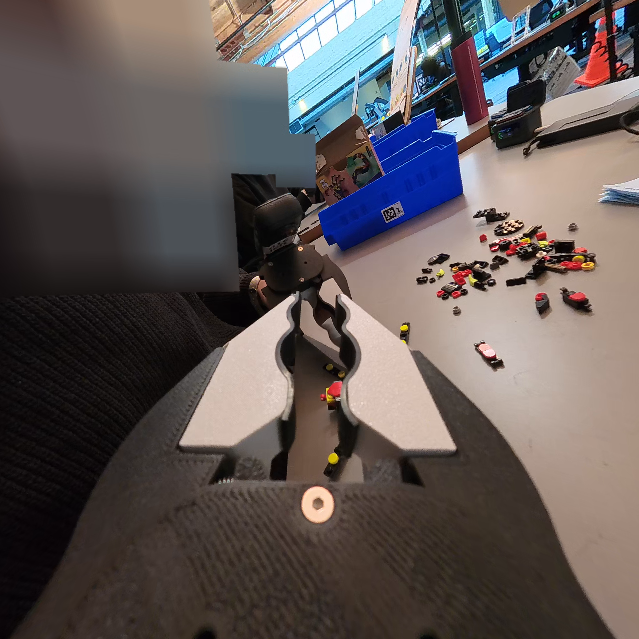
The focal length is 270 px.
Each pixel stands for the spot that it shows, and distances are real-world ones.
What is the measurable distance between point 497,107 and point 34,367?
3.979 feet

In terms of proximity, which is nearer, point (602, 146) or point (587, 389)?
point (587, 389)

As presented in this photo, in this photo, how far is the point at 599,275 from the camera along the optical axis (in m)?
0.226

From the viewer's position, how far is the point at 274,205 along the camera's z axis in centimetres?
23.6

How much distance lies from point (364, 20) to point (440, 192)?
6.979 m

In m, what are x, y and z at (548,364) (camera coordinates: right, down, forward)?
(0.164, 0.032, 0.192)

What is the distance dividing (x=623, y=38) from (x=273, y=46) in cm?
507.7

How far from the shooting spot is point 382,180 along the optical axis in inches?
20.21

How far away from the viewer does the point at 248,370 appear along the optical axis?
0.277 ft

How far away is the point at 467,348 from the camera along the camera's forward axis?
0.781 feet

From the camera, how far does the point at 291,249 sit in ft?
1.045

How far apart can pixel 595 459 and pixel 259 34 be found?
6.952 metres

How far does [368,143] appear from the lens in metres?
0.561

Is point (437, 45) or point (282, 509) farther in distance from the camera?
point (437, 45)

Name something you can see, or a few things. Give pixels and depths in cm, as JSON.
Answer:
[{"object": "cardboard box", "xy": [349, 162], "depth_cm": 58.9}, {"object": "blue bin", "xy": [397, 200], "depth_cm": 53.8}]

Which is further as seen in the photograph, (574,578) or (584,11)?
(584,11)

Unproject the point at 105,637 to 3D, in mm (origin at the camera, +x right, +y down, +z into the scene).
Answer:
(-29, 43, 36)

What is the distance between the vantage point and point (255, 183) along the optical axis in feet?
3.367
